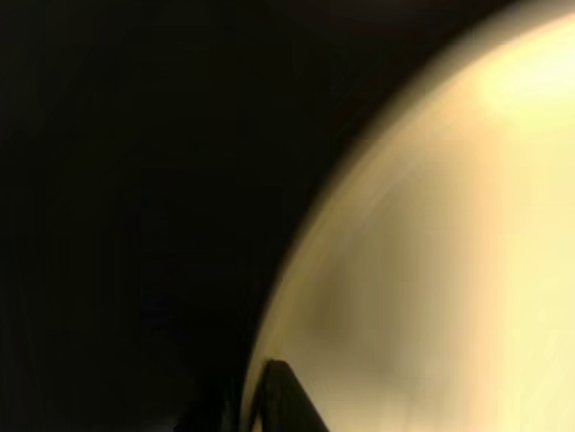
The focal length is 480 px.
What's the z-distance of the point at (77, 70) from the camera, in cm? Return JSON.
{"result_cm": 9}

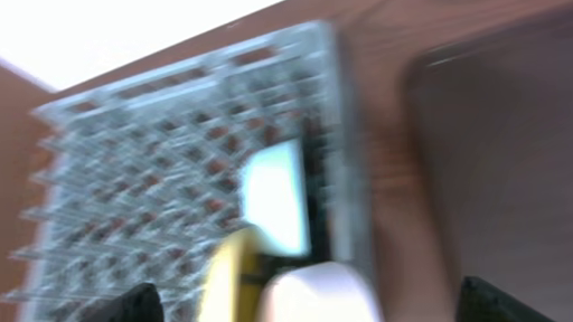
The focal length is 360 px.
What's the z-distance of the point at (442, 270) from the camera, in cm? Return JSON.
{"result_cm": 35}

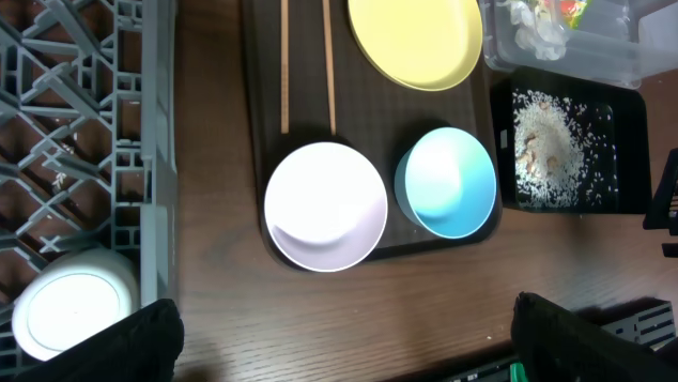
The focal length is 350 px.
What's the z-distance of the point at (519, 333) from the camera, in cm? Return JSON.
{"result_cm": 9}

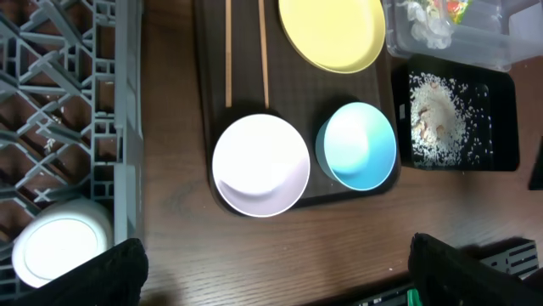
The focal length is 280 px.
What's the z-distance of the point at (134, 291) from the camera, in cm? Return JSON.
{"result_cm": 9}

